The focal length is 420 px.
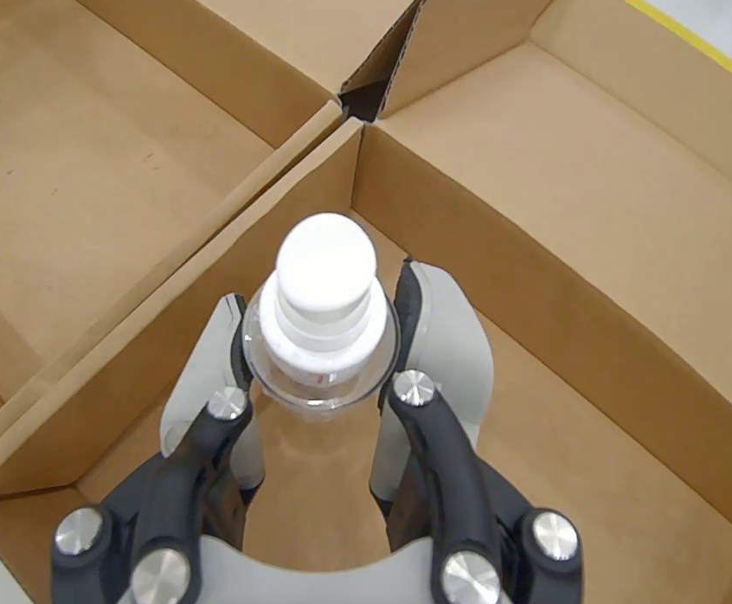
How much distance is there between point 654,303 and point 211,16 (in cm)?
24.5

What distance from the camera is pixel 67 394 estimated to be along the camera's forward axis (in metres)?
0.136

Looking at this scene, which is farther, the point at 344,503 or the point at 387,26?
the point at 387,26

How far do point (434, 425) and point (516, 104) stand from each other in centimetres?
21.7

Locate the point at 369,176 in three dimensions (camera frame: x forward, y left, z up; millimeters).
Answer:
(208, 0, 63)

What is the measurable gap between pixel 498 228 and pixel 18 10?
1.184 ft

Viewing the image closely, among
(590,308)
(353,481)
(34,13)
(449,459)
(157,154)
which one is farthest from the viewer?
(34,13)

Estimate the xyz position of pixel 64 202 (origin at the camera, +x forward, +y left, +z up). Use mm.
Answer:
(222, 175, 58)

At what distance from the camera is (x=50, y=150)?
0.231 m

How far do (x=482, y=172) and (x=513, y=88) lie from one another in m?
0.099

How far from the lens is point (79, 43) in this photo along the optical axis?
0.256 metres

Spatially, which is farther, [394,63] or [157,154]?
[157,154]

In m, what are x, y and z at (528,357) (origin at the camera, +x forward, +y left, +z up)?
(0.227, -0.085, -0.030)

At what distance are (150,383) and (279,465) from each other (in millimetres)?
71

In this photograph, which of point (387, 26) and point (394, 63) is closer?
point (394, 63)

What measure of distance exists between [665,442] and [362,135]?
0.207 meters

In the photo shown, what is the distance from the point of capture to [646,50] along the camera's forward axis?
286mm

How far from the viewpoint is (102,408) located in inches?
6.25

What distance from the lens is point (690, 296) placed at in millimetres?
187

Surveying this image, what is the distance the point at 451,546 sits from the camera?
0.205 ft

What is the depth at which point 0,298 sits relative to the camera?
0.202 metres

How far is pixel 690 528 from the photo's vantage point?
0.210 metres

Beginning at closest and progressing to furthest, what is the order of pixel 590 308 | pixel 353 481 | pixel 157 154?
pixel 590 308, pixel 353 481, pixel 157 154
